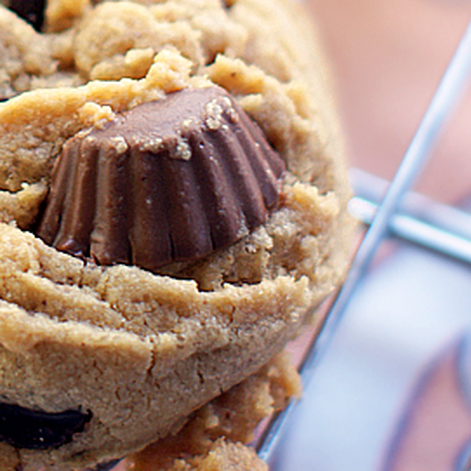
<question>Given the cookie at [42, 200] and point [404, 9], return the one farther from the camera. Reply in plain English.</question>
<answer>Between the cookie at [42, 200] and point [404, 9], the object deeper in the scene is point [404, 9].</answer>
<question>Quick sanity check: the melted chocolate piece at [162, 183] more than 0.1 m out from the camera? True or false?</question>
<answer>True</answer>
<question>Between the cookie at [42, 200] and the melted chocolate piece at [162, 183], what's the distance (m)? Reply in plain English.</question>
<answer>The distance of the cookie at [42, 200] from the melted chocolate piece at [162, 183] is about 0.012 m.</answer>
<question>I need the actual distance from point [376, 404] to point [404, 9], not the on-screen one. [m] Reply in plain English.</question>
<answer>The vector from point [376, 404] to point [404, 9] has a length of 0.048 m.</answer>
